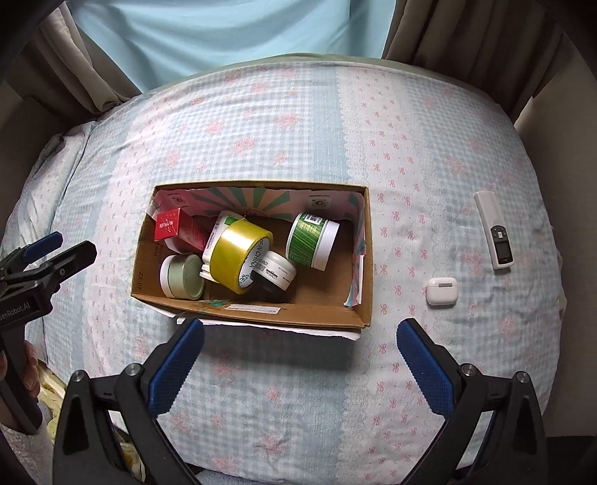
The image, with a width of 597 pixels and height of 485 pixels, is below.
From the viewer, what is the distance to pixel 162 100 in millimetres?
492

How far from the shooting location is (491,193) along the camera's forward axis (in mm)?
331

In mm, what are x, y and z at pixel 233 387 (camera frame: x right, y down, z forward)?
(-103, 205, 306)

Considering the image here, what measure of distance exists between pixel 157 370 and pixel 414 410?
1.225 ft

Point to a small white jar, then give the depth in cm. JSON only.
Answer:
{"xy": [278, 270], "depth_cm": 29.8}

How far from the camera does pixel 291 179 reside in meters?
0.384

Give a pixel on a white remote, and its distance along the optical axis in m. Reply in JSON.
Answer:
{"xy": [494, 235], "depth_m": 0.312}

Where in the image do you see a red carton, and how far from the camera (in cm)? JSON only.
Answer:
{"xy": [168, 225], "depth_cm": 26.8}

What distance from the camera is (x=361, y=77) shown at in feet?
1.459

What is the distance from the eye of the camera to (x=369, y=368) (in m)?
0.301

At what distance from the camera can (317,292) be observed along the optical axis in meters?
0.334

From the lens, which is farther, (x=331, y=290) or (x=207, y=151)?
(x=207, y=151)

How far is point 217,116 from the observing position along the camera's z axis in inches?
17.63

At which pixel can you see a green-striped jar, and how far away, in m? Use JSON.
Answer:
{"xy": [311, 240], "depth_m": 0.284}

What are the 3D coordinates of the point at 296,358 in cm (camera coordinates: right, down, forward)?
(-0.4, 15.1, 31.3)

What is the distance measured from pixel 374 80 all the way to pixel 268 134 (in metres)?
0.330

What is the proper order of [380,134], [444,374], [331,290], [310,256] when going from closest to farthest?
[444,374] → [310,256] → [331,290] → [380,134]

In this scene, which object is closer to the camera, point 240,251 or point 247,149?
point 240,251

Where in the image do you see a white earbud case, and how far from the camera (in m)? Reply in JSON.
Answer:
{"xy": [441, 291], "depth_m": 0.306}

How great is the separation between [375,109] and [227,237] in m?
0.420

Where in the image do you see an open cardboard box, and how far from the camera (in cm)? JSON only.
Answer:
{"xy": [321, 317], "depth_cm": 25.6}

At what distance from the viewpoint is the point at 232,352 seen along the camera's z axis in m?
0.321

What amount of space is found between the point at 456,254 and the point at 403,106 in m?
0.358
